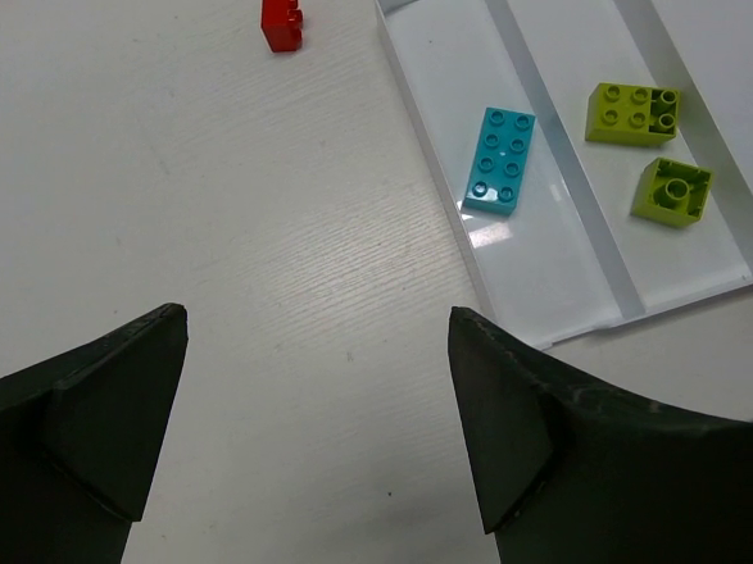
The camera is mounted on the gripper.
Input: If columns are counted from the image's right edge, is the red lego at (282, 18)'s column number minus the cyan lego at (502, 160)'s positive or negative?
Output: positive
Input: In top-left-origin pixel coordinates, is the y of the cyan lego at (502, 160) minus the y of the red lego at (282, 18) positive or negative?
Output: positive
Input: Sweeping across the image from its right edge, which of the cyan lego at (502, 160) or the red lego at (282, 18) would the gripper draw level with first?
Output: the cyan lego
